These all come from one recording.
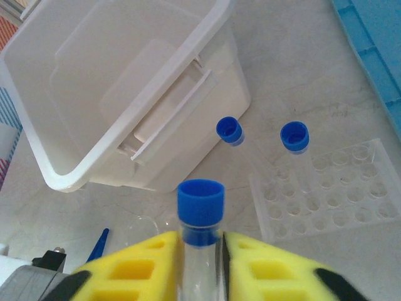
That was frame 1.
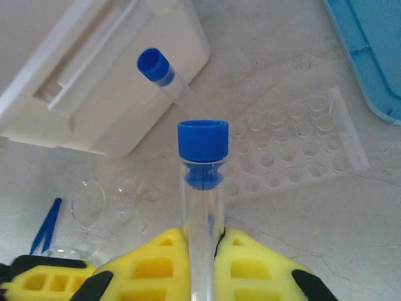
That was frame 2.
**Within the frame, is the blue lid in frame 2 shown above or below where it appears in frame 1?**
Above

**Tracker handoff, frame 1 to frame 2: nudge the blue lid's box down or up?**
Up

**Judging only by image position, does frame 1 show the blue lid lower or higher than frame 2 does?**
Lower

